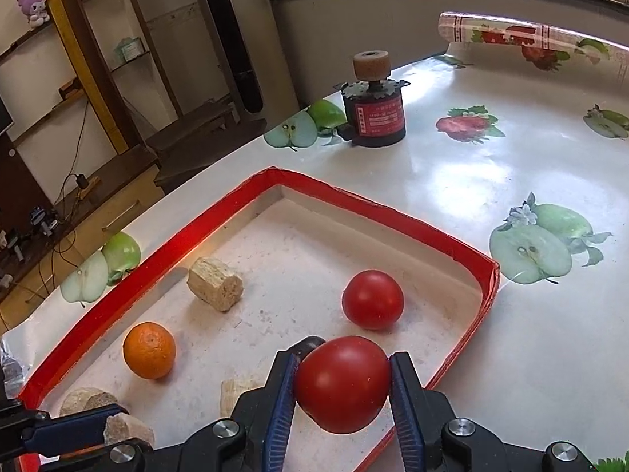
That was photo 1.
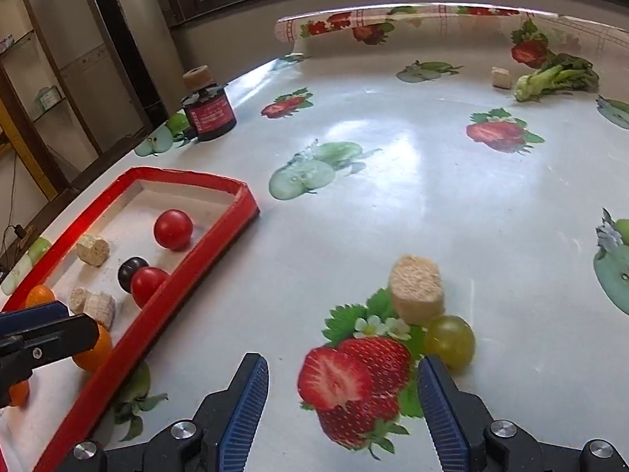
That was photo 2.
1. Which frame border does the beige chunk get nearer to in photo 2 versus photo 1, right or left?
right
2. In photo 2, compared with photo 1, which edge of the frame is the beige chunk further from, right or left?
left
